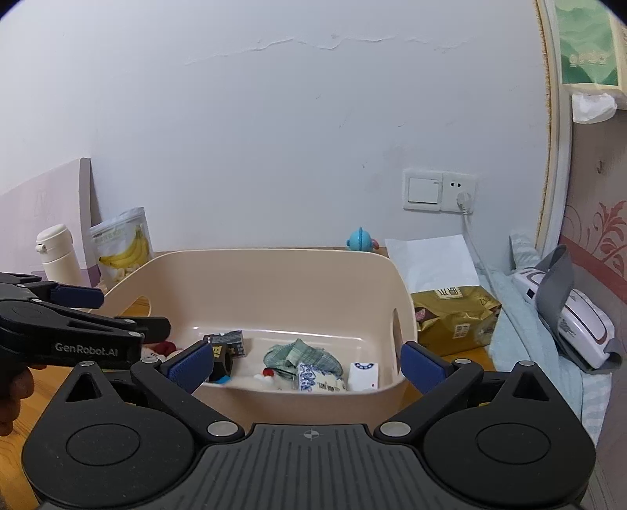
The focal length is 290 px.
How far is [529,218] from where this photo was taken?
583 mm

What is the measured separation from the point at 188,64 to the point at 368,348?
65.9 cm

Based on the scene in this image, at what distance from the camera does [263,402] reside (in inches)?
6.27

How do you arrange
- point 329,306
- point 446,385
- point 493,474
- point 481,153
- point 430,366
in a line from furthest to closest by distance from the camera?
1. point 481,153
2. point 329,306
3. point 430,366
4. point 446,385
5. point 493,474

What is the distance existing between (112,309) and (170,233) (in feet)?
1.48

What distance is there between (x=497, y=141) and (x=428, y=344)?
1.696 feet

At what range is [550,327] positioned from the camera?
345 millimetres

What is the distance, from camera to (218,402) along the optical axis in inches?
6.49

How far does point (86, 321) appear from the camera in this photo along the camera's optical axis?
0.12 meters

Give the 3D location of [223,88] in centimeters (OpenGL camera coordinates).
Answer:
(-18.4, 39.5, -50.5)

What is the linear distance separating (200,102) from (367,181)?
40.4 centimetres

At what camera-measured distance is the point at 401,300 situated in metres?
0.26

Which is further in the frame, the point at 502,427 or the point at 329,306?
the point at 329,306

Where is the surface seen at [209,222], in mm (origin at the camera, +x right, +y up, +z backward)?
(-237, 126, -649)

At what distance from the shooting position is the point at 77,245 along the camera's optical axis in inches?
23.18

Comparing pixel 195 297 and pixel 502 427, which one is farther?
pixel 195 297

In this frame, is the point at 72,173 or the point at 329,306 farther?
the point at 72,173

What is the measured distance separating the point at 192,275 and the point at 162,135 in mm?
416

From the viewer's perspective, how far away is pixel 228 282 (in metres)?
0.36

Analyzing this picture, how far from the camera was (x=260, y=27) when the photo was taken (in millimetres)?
436

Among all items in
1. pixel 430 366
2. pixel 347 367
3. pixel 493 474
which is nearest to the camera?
pixel 493 474

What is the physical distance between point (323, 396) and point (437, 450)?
110 mm

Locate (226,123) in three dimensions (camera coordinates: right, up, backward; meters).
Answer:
(-0.179, 0.323, -0.541)
